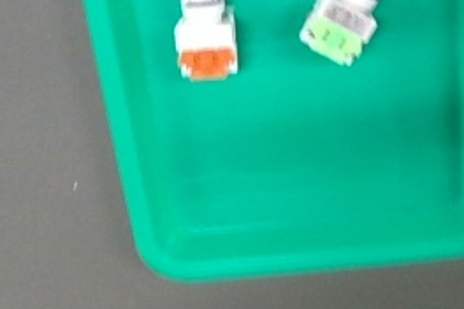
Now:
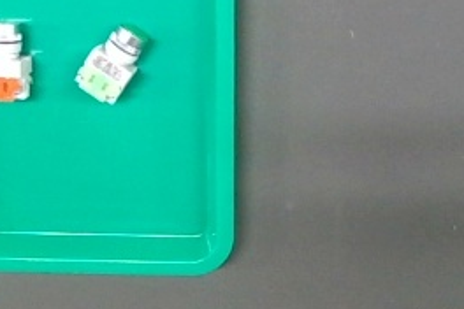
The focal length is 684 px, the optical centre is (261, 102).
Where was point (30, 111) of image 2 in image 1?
[244, 85]
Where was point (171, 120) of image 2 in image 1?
[414, 72]
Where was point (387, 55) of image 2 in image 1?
out of view
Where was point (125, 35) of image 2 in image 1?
out of view
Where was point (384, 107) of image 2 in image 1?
out of view
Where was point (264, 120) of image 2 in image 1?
out of view
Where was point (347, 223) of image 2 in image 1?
out of view
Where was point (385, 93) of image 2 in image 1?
out of view
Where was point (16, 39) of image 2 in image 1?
out of view
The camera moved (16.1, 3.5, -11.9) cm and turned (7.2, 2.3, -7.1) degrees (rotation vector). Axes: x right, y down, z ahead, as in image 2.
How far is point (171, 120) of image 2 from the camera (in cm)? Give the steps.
Match in image 1: (414, 72)
Lens distortion: small
Corrected for the turn = (414, 72) rotated by (-7.2, -2.3, 7.1) degrees = (383, 175)
Parallax in x = 383 - 171 = 212 px
Pixels from centre = 383 - 261 = 122 px
Depth = (focal length * move right - pixels from centre * move ahead) / parallax = (684 * 16.1 - 122 * (-11.9)) / 212 = (11012.4 - (-1451.8)) / 212 = 12464.2 / 212 = 58.8 cm
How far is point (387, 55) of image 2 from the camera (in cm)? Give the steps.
Match in image 1: out of view, so can't triangulate
Depth ≈ 57.3 cm
